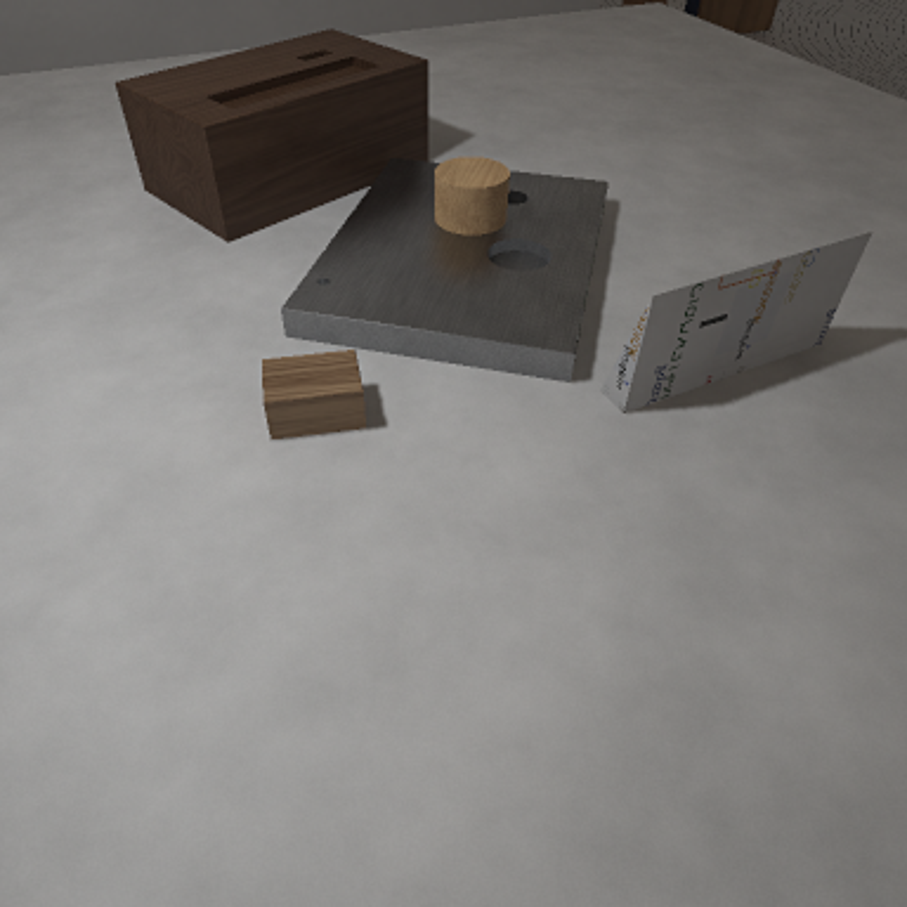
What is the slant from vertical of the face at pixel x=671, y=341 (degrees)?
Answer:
0
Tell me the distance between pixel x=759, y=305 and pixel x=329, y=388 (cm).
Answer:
22.0
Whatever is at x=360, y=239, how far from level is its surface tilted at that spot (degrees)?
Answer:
0
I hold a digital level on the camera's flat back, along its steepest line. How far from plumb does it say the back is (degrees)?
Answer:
44
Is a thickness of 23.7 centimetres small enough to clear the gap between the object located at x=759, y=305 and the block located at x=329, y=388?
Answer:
no
